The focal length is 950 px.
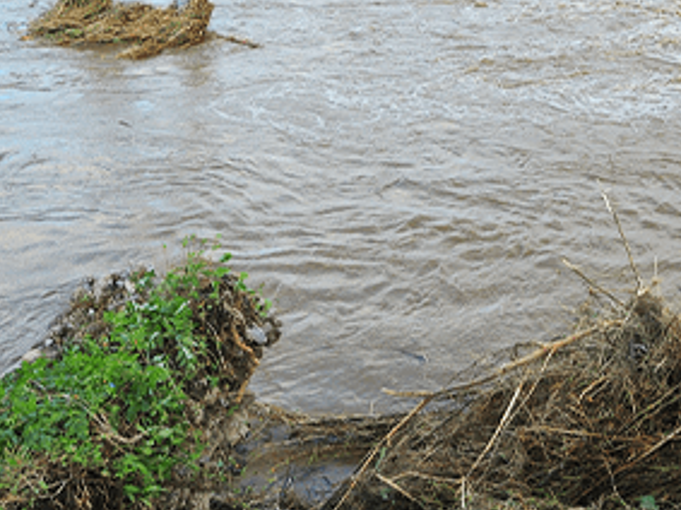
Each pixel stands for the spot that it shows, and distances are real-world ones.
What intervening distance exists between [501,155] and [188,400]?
6068 millimetres

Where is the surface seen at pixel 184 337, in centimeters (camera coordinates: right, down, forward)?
(-72, 39, 484)

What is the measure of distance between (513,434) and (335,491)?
35.7 inches

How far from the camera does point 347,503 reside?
451cm

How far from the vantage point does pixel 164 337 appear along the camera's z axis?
16.0ft

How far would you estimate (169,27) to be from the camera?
15.5 m

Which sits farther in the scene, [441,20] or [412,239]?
[441,20]

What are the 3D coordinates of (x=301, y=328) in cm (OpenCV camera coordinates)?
(-24, 50, 681)

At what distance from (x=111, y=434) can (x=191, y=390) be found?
2.91ft

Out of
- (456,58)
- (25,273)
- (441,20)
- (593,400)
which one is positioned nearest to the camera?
(593,400)

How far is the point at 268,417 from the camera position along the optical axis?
5.58 metres

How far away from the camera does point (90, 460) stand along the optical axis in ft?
12.5

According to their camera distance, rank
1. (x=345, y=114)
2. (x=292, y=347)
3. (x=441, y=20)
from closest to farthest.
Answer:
1. (x=292, y=347)
2. (x=345, y=114)
3. (x=441, y=20)

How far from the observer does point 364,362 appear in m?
6.32

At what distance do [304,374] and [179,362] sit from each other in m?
1.54

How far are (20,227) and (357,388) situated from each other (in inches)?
159

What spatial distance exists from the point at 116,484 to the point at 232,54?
11717 millimetres

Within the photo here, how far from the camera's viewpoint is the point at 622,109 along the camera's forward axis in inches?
440

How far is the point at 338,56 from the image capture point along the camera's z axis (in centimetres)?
1452

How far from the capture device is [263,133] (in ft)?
36.5

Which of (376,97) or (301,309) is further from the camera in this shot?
(376,97)

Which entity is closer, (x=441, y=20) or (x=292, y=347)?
(x=292, y=347)

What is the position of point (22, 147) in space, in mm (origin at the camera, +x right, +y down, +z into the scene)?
(-3315, -1179, 10839)
